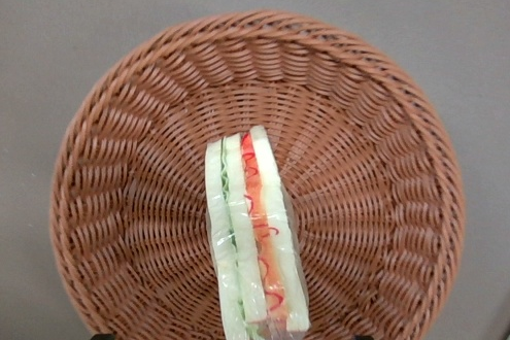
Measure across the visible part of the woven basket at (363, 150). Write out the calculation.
True span ≈ 29.0 cm
Opposite edges: (88, 325), (424, 98)
Span in the image = sqrt((424 - 88)^2 + (325 - 98)^2) = 405 px
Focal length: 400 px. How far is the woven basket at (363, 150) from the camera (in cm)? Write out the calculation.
Depth = focal length * true span / span in the image = 400 * 29.0 / 405 = 28.6 cm
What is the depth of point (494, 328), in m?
0.35
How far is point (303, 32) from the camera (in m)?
0.26
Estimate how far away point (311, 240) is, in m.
0.32
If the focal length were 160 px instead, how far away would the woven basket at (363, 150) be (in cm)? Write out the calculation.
Depth = focal length * true span / span in the image = 160 * 29.0 / 405 = 11.5 cm
